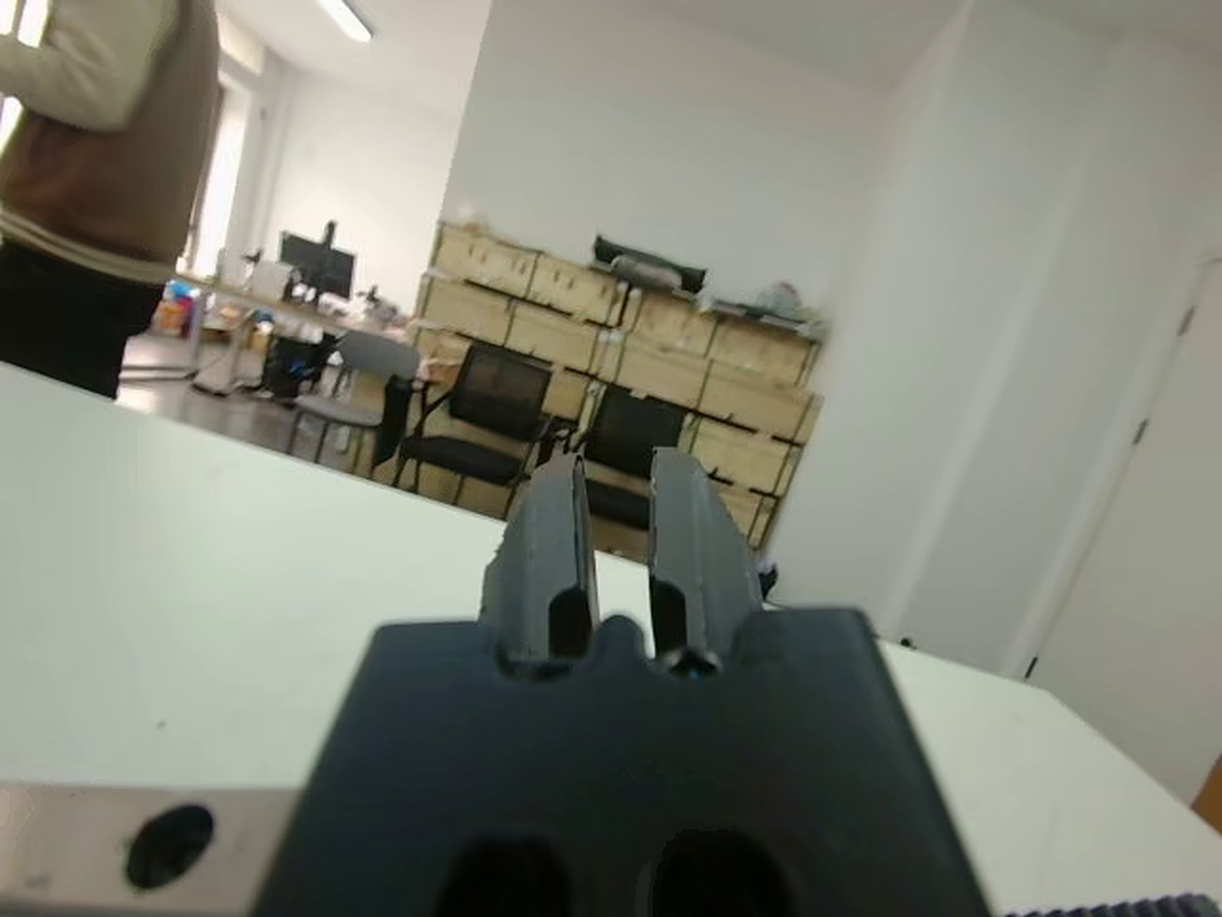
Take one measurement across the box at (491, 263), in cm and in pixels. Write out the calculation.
Physical size ≈ 52.8 cm
Edge pixels: (438, 247), (529, 276)
Size in pixels = √((529 - 438)² + (276 - 247)²) = 96 px
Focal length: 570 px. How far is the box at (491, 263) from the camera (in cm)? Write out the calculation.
Distance from the camera = focal length × physical size / size in pixels = 570 × 52.8 / 96 = 313.5 cm
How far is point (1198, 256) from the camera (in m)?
2.126
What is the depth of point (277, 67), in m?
3.875
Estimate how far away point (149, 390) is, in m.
2.976
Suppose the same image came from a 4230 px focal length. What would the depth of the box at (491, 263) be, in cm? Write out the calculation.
Distance from the camera = focal length × physical size / size in pixels = 4230 × 52.8 / 96 = 2326.5 cm
